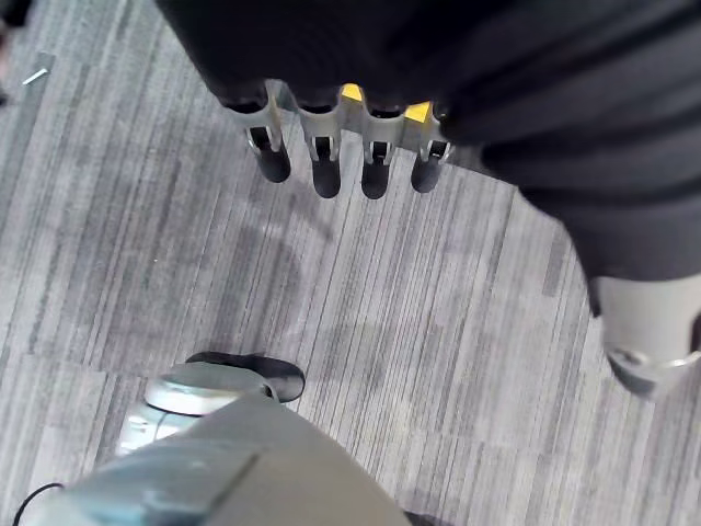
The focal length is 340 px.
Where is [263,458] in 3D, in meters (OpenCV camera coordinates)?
(-0.042, 0.078, 0.153)

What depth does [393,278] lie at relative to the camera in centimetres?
61.1

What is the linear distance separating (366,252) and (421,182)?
0.40 metres

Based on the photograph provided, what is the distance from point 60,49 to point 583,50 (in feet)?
2.55

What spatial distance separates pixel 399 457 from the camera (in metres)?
0.60

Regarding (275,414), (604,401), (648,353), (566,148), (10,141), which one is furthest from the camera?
(604,401)

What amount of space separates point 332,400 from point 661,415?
655 mm

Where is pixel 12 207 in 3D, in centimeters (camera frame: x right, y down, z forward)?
(-53.1, -11.5, 52.5)

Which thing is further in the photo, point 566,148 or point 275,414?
point 275,414

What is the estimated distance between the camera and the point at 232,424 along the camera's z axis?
0.18 metres

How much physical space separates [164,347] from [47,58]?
49.3cm

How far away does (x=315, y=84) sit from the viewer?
0.08 m

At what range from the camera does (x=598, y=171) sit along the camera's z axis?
0.221 feet

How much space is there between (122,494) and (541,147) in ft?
0.58

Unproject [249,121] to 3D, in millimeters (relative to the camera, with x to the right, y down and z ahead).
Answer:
(-44, -65, 139)

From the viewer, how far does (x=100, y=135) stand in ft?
1.79

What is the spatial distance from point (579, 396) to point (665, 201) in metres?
0.73

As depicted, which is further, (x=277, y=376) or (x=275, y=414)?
(x=277, y=376)

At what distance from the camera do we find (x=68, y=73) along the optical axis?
53.9 centimetres

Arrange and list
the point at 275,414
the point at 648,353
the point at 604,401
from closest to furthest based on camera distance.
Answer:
the point at 648,353 → the point at 275,414 → the point at 604,401

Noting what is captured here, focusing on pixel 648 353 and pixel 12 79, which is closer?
pixel 648 353

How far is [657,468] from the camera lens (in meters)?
0.68

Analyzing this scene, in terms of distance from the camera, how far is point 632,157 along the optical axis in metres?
0.06
